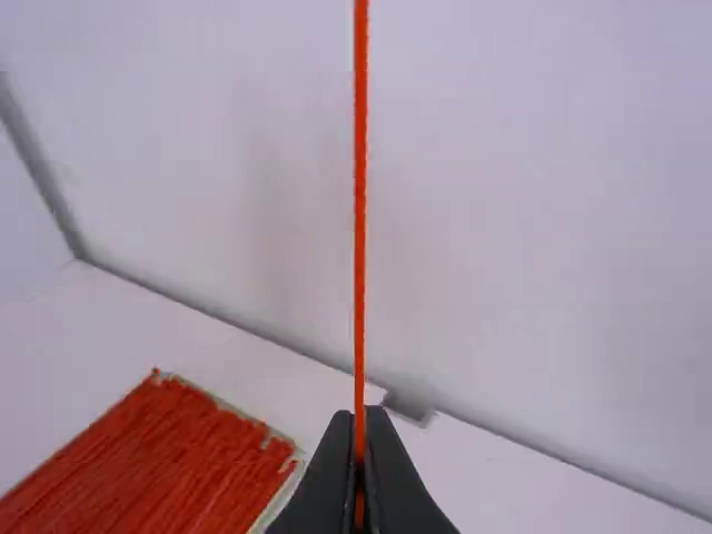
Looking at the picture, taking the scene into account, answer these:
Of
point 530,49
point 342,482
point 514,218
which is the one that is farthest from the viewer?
point 514,218

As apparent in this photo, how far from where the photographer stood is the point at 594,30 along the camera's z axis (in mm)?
283

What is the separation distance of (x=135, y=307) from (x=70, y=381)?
6.42 inches

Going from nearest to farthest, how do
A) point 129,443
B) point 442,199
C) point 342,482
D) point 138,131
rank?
point 342,482
point 442,199
point 129,443
point 138,131

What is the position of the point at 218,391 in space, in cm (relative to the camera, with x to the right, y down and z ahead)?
(-18.6, 15.9, 58.3)

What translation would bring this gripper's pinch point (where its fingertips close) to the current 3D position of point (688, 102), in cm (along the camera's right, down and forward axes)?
(21.3, -14.4, 18.5)

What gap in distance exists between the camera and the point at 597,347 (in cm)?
40.2

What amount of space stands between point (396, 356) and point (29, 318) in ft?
2.067

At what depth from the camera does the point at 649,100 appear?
288 mm

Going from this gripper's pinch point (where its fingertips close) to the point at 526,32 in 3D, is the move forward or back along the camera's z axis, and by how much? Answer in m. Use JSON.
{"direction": "forward", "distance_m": 0.208}

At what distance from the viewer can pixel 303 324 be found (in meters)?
0.627

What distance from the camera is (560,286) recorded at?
0.391m

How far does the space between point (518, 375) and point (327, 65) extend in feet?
1.208

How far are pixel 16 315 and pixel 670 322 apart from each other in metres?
0.928

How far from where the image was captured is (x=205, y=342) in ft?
2.173

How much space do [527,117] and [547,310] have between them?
0.591 feet

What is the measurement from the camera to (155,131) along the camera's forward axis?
1.894 feet

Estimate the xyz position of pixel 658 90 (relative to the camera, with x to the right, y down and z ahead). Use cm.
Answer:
(19.7, -11.9, 28.3)

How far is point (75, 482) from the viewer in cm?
47.8

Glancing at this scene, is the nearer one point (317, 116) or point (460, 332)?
point (317, 116)

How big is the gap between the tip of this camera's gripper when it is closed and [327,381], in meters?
0.508

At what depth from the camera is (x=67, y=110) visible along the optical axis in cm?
65.8

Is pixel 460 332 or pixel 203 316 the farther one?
pixel 203 316

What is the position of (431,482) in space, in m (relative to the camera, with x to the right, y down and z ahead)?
(0.079, 0.225, 0.465)

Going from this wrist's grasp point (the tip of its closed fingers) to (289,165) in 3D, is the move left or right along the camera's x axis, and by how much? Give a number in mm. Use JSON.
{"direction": "left", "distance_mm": 76}

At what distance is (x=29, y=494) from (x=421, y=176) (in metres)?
0.534

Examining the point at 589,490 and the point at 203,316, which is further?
the point at 203,316
